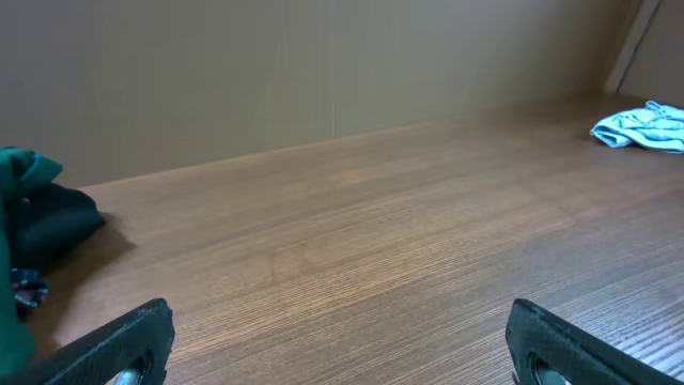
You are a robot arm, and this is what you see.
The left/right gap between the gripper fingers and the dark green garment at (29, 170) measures 32cm left.
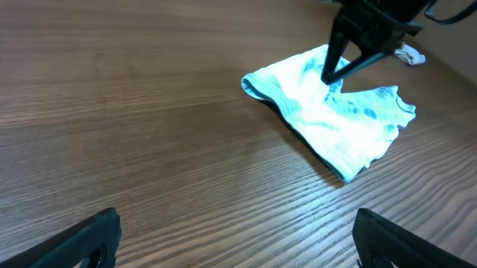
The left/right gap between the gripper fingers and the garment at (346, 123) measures 15cm right.
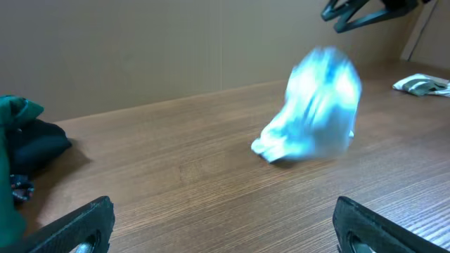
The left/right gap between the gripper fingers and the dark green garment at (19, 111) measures 32cm left.
